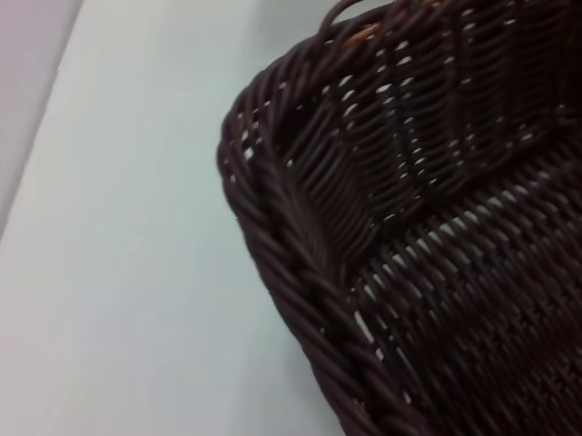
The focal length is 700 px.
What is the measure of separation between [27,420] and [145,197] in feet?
0.49

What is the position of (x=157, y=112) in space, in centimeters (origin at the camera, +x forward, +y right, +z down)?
(44.1, -8.4, -6.6)

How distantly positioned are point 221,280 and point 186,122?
0.10m

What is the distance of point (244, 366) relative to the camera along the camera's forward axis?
0.37 metres

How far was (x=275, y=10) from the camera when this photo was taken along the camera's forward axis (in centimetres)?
42.4

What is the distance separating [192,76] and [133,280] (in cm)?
13.1

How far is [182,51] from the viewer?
446 mm

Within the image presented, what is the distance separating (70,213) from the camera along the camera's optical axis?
0.45 meters

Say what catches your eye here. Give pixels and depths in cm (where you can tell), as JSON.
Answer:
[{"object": "pale table", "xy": [145, 270], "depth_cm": 41.5}, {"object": "brown basket", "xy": [433, 257]}]

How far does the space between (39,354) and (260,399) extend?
0.512ft

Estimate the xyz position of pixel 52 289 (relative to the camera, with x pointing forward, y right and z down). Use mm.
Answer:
(444, -150, 45)

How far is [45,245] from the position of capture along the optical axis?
1.496ft

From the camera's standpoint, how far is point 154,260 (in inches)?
16.27

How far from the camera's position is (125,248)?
426 mm

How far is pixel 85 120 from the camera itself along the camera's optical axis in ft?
1.52
